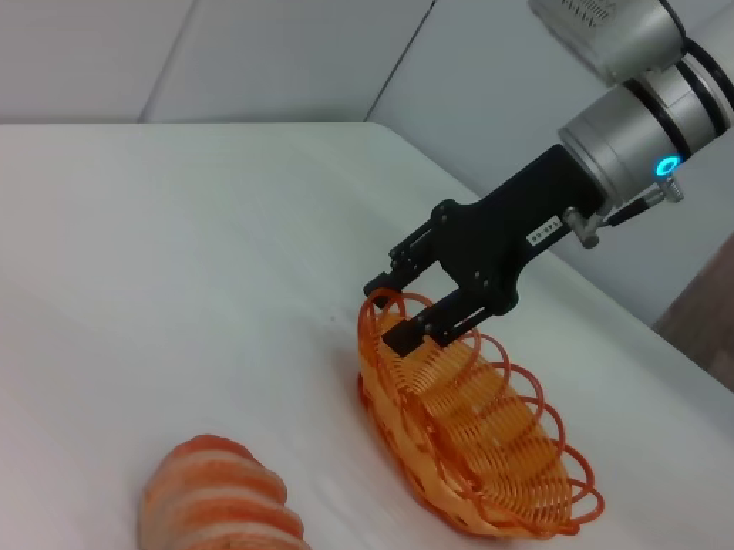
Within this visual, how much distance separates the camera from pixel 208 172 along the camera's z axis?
641 mm

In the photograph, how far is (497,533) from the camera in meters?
0.430

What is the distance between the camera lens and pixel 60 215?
492 millimetres

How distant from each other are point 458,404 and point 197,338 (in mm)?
154

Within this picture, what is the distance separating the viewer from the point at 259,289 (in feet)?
1.776

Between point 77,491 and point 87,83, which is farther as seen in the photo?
point 87,83

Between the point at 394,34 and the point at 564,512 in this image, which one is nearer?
the point at 564,512

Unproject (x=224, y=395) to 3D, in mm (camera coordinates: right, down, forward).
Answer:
(-72, 61, 437)

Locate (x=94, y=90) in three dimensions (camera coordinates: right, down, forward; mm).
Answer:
(-184, -125, 583)

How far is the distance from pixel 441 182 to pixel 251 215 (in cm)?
35.2

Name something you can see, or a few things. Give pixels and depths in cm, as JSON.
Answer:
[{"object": "basket", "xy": [481, 445], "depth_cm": 48.9}]

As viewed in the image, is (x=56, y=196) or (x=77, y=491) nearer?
(x=77, y=491)

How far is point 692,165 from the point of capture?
33.58 inches

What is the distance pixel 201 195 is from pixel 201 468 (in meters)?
0.301

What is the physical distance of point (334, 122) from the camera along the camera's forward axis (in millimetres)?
922

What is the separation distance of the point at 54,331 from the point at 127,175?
7.36 inches

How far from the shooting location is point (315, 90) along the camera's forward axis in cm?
83.5

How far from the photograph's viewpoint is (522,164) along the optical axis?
927 mm
